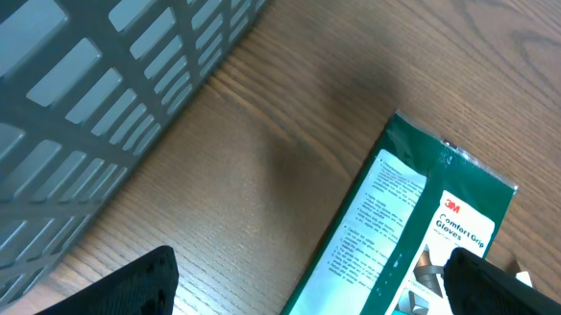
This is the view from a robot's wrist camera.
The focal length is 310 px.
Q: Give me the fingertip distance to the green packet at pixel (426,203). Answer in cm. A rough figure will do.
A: 21 cm
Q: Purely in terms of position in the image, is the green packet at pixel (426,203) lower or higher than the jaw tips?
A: higher
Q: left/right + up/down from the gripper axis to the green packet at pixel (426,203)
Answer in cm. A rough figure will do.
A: right by 11 cm and down by 9 cm
